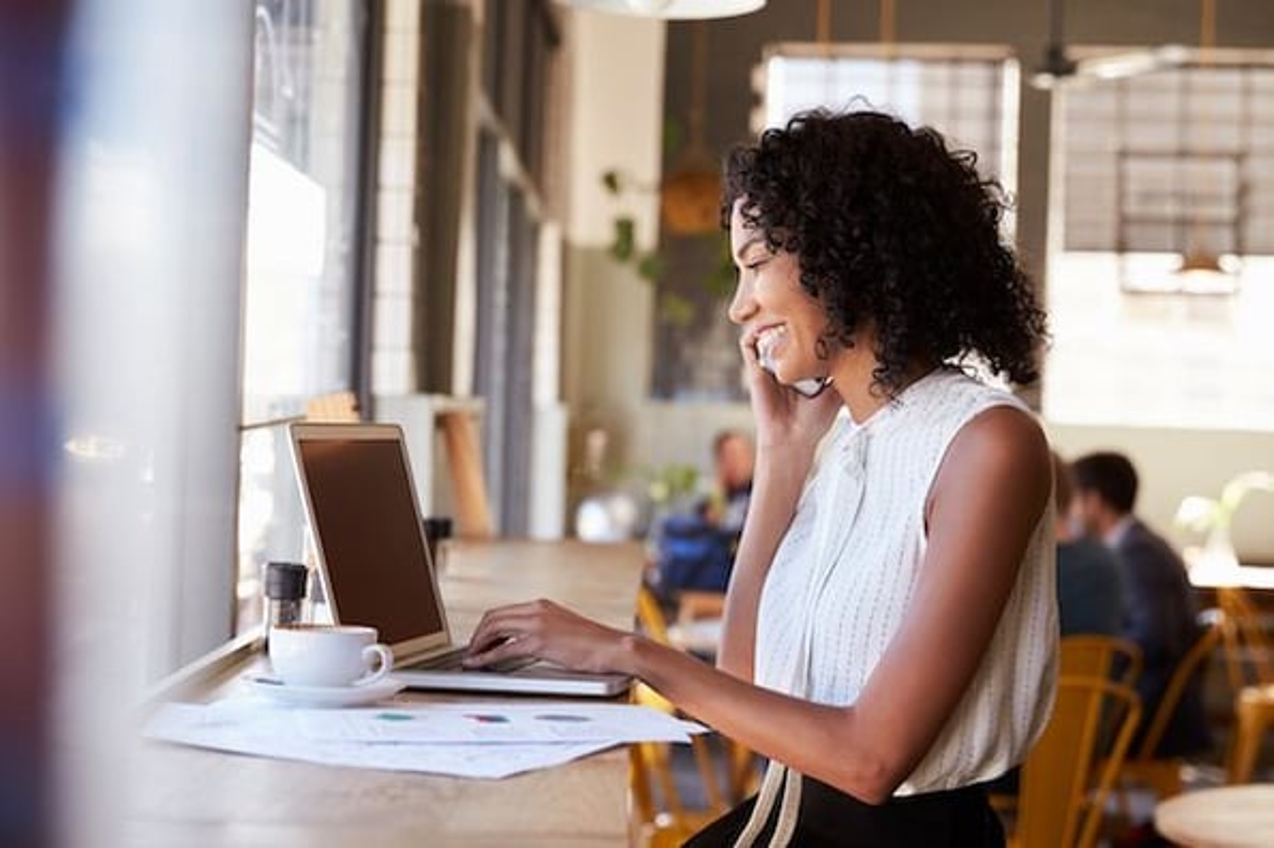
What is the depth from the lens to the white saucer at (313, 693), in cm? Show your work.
Edges: (244, 690), (400, 690)
Real size parallel to the image plane ≈ 13.2 cm
Size in pixels = 400 − 244 = 156 px
Focal length ≈ 2000 px
Distance = focal length × real size / size in pixels = 2000 × 13.2 / 156 = 169.2 cm
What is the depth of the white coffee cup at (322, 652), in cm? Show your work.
Edges: (268, 656), (393, 656)
Real size parallel to the image plane ≈ 10.6 cm
Size in pixels = 393 − 268 = 125 px
Distance = focal length × real size / size in pixels = 2000 × 10.6 / 125 = 169.6 cm
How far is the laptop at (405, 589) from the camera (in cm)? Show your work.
Edges: (291, 423), (536, 695)
Real size parallel to the image plane ≈ 36.4 cm
Size in pixels = √((536 − 291)² + (695 − 423)²) = 366 px
Distance = focal length × real size / size in pixels = 2000 × 36.4 / 366 = 198.9 cm
